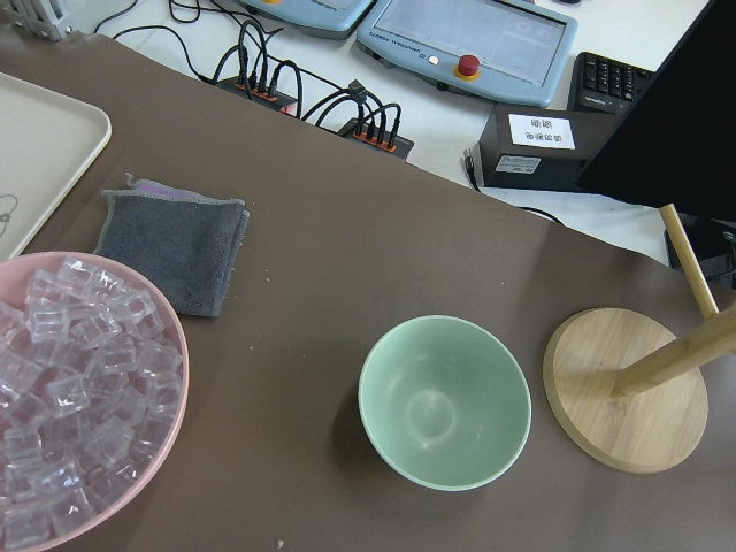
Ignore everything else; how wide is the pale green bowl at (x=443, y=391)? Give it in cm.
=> roughly 13.3 cm
